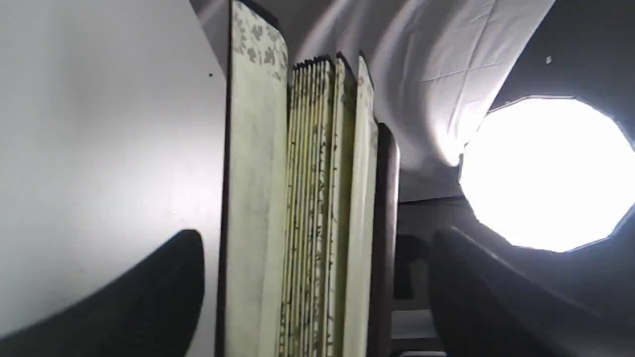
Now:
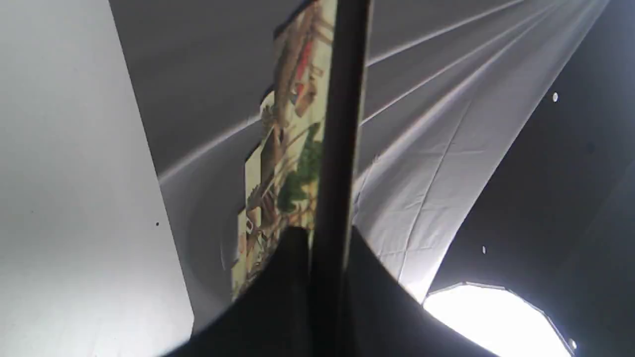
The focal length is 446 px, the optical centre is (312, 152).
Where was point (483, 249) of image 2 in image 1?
[548, 59]
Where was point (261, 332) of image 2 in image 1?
on the gripper
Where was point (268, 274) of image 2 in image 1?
on the gripper
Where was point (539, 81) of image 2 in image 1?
out of view
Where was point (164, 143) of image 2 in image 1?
out of view
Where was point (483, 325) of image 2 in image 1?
[547, 135]
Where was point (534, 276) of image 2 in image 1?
[605, 82]
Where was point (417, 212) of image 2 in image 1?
[483, 26]
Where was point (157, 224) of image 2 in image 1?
[205, 71]
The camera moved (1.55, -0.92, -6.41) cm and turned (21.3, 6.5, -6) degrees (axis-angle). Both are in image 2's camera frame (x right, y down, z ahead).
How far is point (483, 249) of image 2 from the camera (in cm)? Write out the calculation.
Same point in image 1: (548, 59)
Lens distortion: small
With the camera's turn undone = (548, 59) rotated by (-21.3, -6.5, 6) degrees = (486, 249)
Parallax in x = 486 - 483 = 3 px, too small to triangulate
Depth by eye: about 409.4 cm
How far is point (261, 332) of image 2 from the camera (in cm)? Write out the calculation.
Same point in image 1: it moves with the camera, so can't triangulate
Depth by eye: about 6.8 cm
